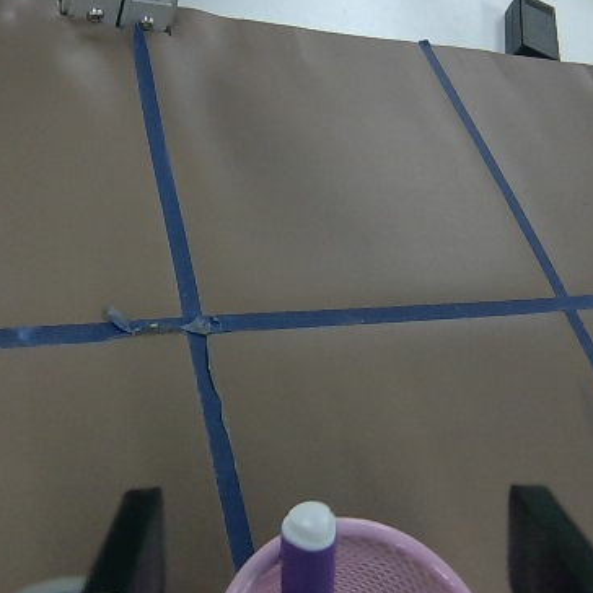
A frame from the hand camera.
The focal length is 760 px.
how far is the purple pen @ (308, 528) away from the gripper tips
4.5 cm

